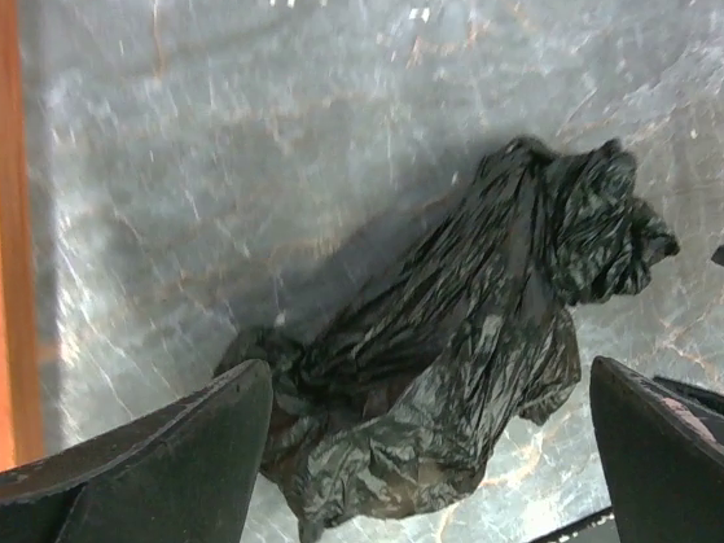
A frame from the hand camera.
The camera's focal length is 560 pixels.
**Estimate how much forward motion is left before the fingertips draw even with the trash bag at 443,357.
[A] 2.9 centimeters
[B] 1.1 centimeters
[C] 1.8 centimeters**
[A] 2.9 centimeters

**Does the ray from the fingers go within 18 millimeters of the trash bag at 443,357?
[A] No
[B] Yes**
[A] No

